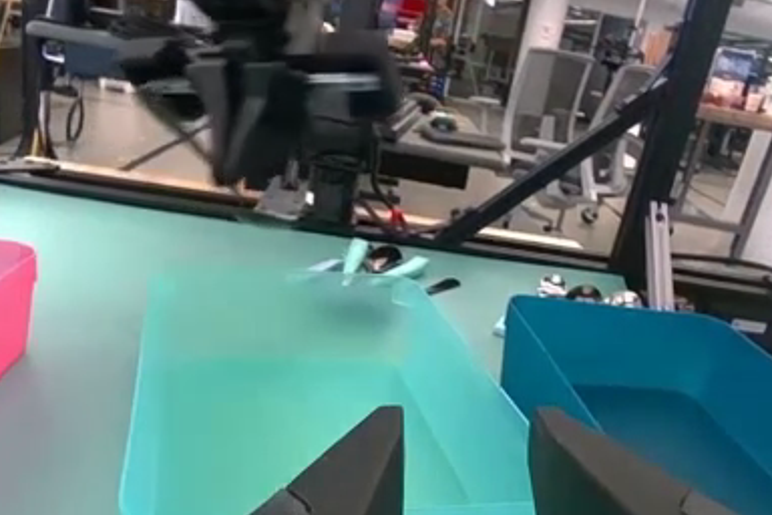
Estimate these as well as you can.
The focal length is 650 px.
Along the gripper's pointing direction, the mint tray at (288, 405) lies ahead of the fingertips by twenty-eight centimetres.
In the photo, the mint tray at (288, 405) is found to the left of the gripper.
